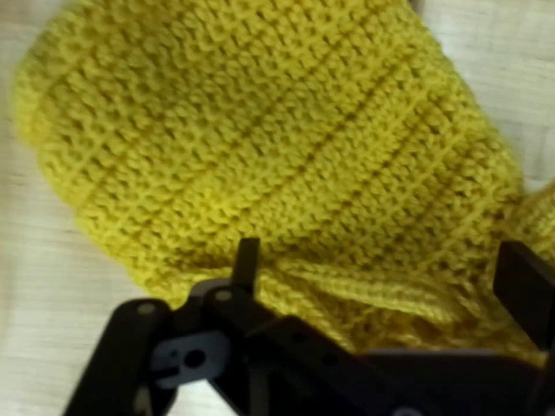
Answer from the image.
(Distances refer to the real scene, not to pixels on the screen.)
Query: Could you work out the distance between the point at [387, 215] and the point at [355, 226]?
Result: around 1.4 centimetres
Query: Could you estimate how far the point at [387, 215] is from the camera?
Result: around 18.2 centimetres
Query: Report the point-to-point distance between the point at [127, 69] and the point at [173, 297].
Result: around 9.1 centimetres
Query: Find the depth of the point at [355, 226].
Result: around 18.4 centimetres
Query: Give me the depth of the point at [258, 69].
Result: around 17.4 centimetres
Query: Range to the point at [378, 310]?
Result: around 18.0 centimetres
